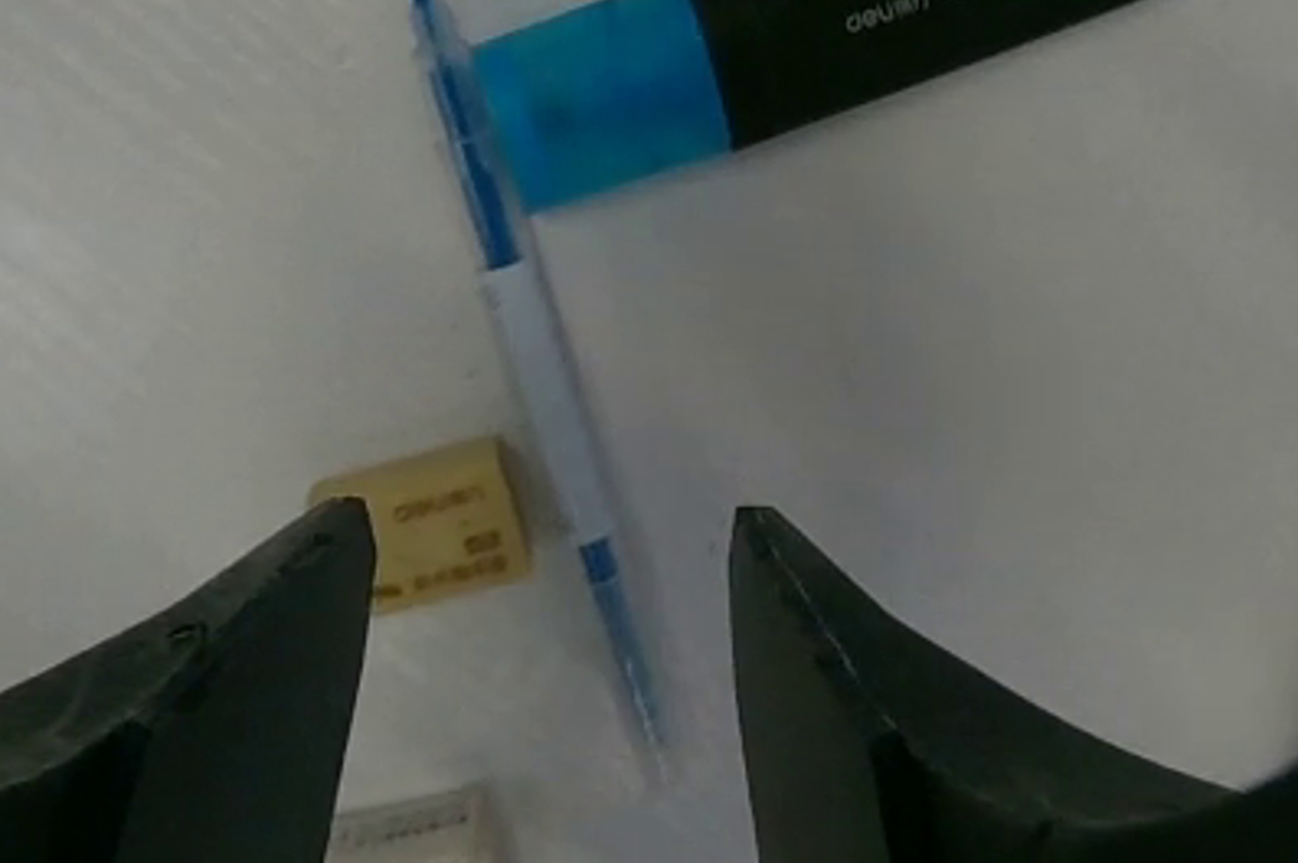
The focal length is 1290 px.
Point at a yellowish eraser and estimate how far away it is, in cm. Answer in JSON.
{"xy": [426, 527], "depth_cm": 20.4}
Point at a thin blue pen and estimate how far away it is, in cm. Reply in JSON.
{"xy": [531, 341], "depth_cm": 20.6}
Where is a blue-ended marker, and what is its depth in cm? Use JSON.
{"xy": [858, 21], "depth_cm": 17.9}
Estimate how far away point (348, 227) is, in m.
0.199
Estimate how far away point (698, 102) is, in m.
0.180
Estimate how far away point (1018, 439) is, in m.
0.217
